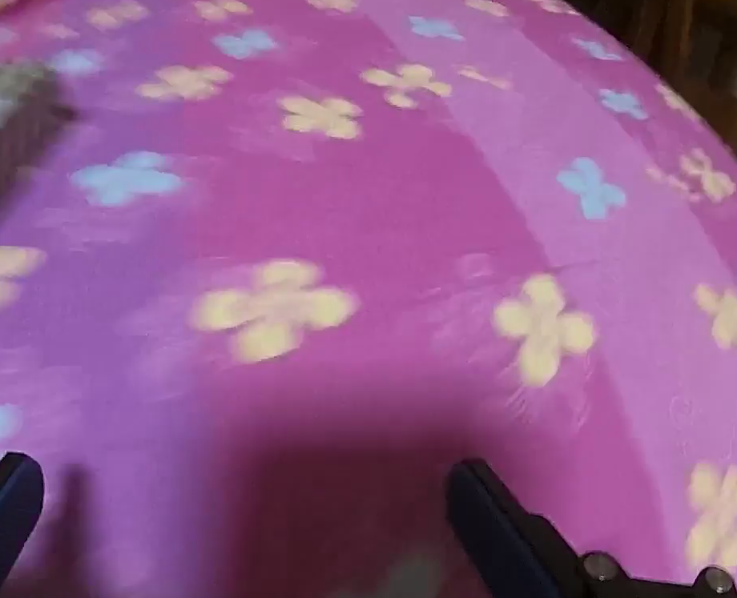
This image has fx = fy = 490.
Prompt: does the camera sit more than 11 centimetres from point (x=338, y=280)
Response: Yes

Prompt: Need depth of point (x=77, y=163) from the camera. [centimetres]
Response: Depth: 18.6 centimetres.

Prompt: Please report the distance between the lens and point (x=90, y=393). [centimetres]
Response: The camera is 12.5 centimetres from point (x=90, y=393).

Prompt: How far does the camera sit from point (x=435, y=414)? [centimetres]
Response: Estimated at 13.5 centimetres.

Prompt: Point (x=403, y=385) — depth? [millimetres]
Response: Maybe 139 millimetres.

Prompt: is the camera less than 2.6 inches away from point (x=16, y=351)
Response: No

